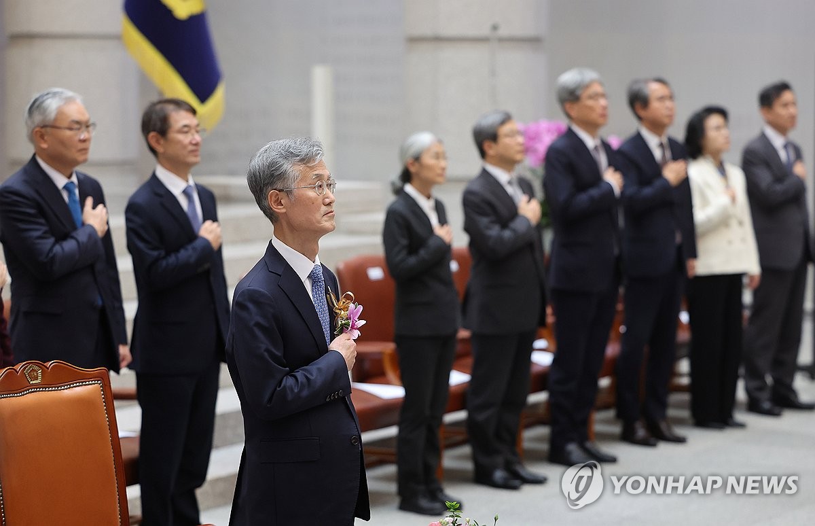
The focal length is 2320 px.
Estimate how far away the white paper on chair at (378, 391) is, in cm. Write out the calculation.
Endpoints: (352, 387), (404, 391)
Real size ≈ 24.6 cm
Size in the image = √((404 - 352)² + (391 - 387)²) = 52 px
Depth = focal length · real size / size in the image = 2320 · 24.6 / 52 = 1097.5 cm
